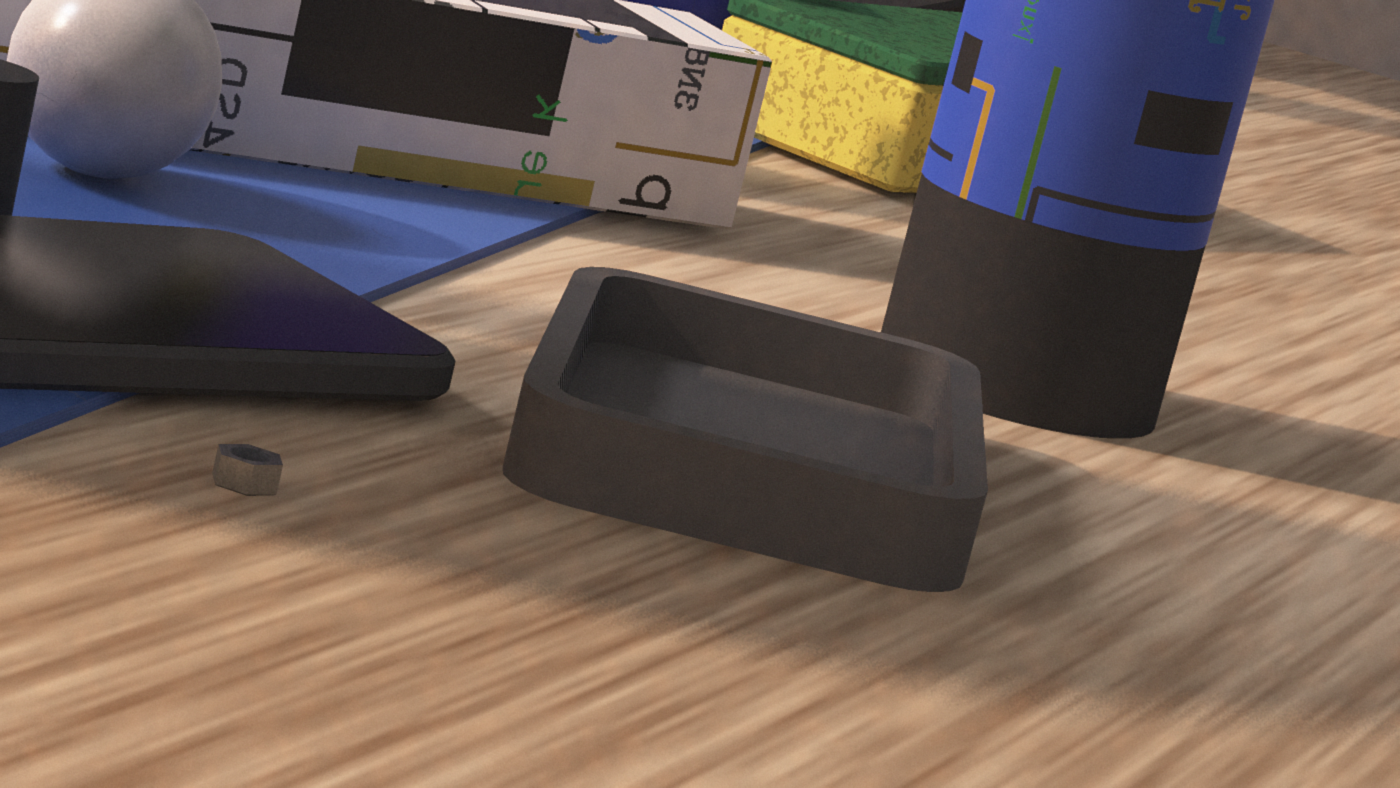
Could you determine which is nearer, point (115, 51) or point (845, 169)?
point (115, 51)

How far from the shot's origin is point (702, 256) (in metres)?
0.820

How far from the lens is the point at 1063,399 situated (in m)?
0.734

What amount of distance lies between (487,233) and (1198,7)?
160 millimetres

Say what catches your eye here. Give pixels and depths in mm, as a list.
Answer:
- ball (118, 81): 716 mm
- nut (247, 469): 561 mm

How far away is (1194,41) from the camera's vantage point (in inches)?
28.31

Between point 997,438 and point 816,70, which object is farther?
point 816,70

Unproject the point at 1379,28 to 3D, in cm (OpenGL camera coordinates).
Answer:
(27.7, 14.9, -150.2)

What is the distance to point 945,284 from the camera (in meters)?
0.738

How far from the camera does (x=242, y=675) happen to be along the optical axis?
1.588ft

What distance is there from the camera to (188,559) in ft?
1.725

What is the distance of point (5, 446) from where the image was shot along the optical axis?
0.557m

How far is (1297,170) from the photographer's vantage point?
46.40 inches

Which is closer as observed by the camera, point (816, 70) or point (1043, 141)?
point (1043, 141)

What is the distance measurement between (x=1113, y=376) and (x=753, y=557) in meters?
0.161

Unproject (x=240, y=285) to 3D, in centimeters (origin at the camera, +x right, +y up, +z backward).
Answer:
(-8.1, 1.9, -64.5)

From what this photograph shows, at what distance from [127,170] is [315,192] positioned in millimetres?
56

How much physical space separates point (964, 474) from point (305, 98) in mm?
233
